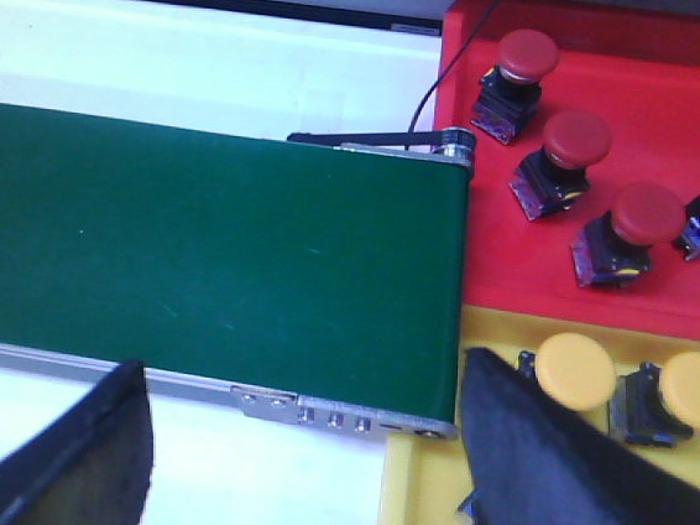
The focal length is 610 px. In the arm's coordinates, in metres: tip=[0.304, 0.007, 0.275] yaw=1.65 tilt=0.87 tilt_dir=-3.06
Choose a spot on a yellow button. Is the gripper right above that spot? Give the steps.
Yellow button: at (574, 369)
Where the gripper would land: (321, 520)
Error right in the picture ≈ 0.125 m
Error up in the picture ≈ 0.058 m
Picture right, in the arm's axes = (cos(yaw), sin(yaw)) = (cos(1.65), sin(1.65)) = (-0.079, 0.997)
Picture up, in the arm's axes = (-sin(yaw), cos(yaw)) = (-0.997, -0.079)
Move = error right × picture right + error up × picture up = 0.125 × (-0.079, 0.997) + 0.058 × (-0.997, -0.079) = (-0.068, 0.120) m
Goal = tip + move = (0.304, 0.007) + (-0.068, 0.120) = (0.236, 0.127) m
Distance to move = √((-0.068)² + 0.120²) = 0.138 m
Lined up (within 0.02 m)? 0.138 ≥ 0.02, so no
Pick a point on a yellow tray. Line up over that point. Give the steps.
Yellow tray: at (426, 483)
Where the gripper would land: (321, 520)
Error right in the picture ≈ 0.060 m
Error up in the picture ≈ 0.018 m
Picture right, in the arm's axes = (cos(yaw), sin(yaw)) = (cos(1.65), sin(1.65)) = (-0.079, 0.997)
Picture up, in the arm's axes = (-sin(yaw), cos(yaw)) = (-0.997, -0.079)
Move = error right × picture right + error up × picture up = 0.060 × (-0.079, 0.997) + 0.018 × (-0.997, -0.079) = (-0.023, 0.058) m
Goal = tip + move = (0.304, 0.007) + (-0.023, 0.058) = (0.281, 0.065) m
Distance to move = √((-0.023)² + 0.058²) = 0.062 m
Lined up already (within 0.02 m)? 0.062 ≥ 0.02, so no
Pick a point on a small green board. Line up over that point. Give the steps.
Small green board: at (286, 266)
Where the gripper would land: (321, 520)
Error right in the picture ≈ -0.015 m
Error up in the picture ≈ 0.119 m
Picture right, in the arm's axes = (cos(yaw), sin(yaw)) = (cos(1.65), sin(1.65)) = (-0.079, 0.997)
Picture up, in the arm's axes = (-sin(yaw), cos(yaw)) = (-0.997, -0.079)
Move = error right × picture right + error up × picture up = -0.015 × (-0.079, 0.997) + 0.119 × (-0.997, -0.079) = (-0.117, -0.024) m
Goal = tip + move = (0.304, 0.007) + (-0.117, -0.024) = (0.187, -0.017) m
Distance to move = √((-0.117)² + (-0.024)²) = 0.119 m
Lined up already (within 0.02 m)? 0.119 ≥ 0.02, so no
